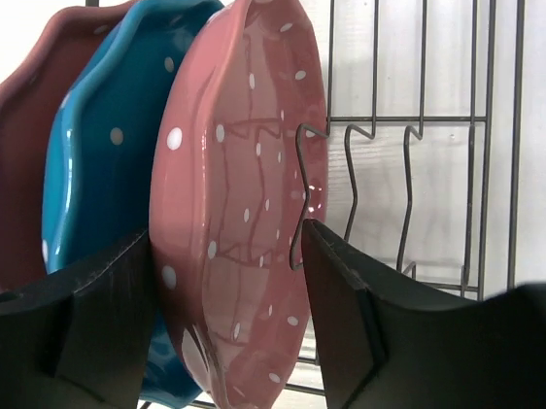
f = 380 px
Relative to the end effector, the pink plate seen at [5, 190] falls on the left.
